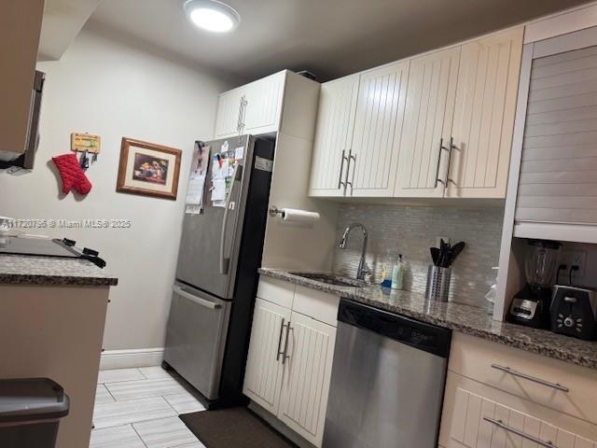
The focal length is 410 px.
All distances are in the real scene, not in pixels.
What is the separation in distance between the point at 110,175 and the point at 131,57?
0.90 metres

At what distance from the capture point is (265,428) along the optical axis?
245cm

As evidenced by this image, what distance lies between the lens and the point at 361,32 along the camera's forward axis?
250 centimetres

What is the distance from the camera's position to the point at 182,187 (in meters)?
3.31

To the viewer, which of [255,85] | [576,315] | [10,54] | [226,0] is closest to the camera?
[10,54]

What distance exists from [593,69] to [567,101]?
0.44ft

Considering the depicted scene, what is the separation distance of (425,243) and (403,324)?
2.90 feet

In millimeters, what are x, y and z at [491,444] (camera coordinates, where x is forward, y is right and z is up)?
(1425, 672, -770)

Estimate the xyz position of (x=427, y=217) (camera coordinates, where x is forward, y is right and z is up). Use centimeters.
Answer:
(251, 79, 4)

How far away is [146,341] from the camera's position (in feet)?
10.5

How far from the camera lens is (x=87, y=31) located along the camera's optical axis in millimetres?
2854

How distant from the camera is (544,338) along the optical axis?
146cm

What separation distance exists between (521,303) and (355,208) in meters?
1.42

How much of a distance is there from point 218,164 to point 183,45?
966 mm

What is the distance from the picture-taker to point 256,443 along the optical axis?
2256 mm

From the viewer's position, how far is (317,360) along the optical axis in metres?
2.18

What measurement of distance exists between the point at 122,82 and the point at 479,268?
8.98ft

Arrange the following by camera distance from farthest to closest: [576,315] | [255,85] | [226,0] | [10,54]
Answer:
[255,85] > [226,0] > [576,315] > [10,54]

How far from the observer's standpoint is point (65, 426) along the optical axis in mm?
1350

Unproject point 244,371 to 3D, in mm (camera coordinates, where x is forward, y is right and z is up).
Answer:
(2713, -356, -976)

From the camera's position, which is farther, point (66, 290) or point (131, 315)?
point (131, 315)

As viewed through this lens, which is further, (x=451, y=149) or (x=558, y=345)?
(x=451, y=149)

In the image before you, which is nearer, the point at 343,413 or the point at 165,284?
the point at 343,413
